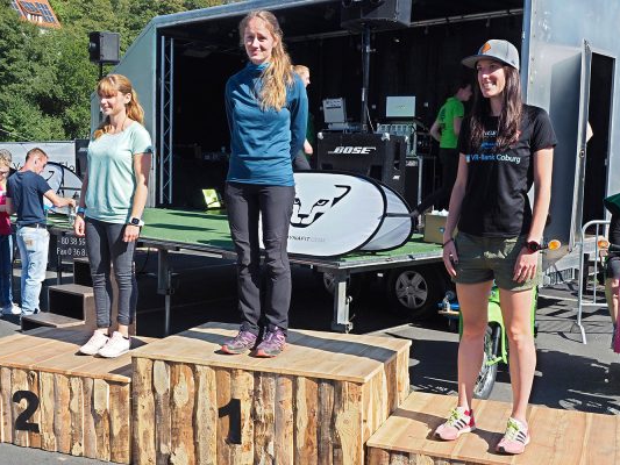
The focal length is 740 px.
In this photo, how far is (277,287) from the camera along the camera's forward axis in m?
3.65

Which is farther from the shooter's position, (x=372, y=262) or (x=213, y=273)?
(x=213, y=273)

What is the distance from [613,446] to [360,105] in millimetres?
9708

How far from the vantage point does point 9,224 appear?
755 centimetres

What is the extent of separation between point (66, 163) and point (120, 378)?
12.4 metres

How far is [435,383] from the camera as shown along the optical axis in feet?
17.1

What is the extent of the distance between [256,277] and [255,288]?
60mm

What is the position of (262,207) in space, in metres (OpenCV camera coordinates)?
(-0.24, -0.12, 3.63)

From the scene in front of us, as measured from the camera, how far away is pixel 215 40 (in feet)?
37.2

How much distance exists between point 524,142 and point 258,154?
1.28 m

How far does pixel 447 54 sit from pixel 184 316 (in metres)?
5.82

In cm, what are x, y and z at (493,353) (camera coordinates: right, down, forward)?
(116, 77, 466)

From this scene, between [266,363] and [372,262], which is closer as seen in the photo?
[266,363]

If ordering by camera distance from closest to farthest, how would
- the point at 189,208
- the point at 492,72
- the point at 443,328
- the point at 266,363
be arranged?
the point at 492,72 < the point at 266,363 < the point at 443,328 < the point at 189,208

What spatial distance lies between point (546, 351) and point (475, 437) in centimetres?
330

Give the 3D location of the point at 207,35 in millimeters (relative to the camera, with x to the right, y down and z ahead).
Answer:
(-1529, -2945, 10999)

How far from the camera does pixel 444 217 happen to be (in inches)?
251

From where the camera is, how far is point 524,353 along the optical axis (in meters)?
2.97

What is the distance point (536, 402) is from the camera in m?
4.81

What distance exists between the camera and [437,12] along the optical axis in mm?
10431

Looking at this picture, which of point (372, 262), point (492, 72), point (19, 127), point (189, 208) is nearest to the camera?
point (492, 72)

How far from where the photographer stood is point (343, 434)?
315 centimetres

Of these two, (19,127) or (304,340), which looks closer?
(304,340)
